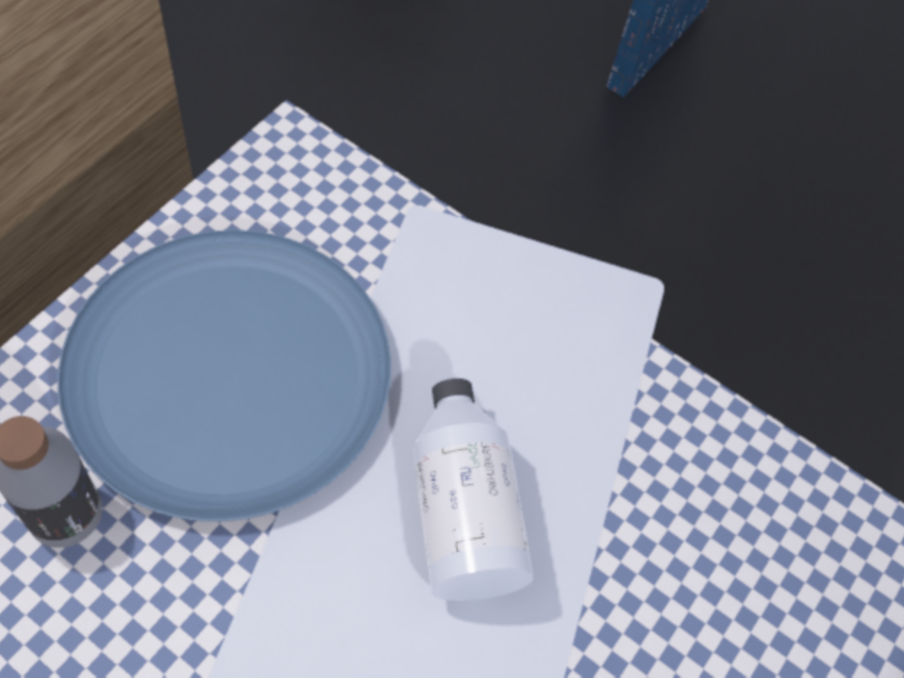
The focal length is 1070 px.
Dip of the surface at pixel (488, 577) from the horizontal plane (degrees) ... 90 deg
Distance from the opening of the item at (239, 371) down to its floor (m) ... 0.015 metres
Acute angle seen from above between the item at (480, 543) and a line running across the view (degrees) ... 82 deg
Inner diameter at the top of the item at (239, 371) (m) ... 0.240 metres
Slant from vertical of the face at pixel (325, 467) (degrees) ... 66 deg
